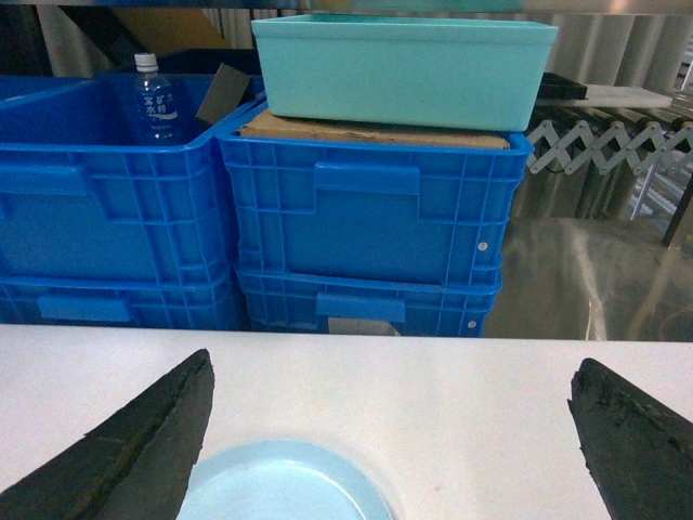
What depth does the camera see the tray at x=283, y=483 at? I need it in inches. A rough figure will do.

13 inches

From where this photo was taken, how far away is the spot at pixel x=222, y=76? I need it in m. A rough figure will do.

0.58 metres

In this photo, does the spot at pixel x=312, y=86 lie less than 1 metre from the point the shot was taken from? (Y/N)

Y

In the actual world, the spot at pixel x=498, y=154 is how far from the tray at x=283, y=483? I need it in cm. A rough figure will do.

35 centimetres

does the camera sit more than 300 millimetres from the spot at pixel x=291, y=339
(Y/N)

Y

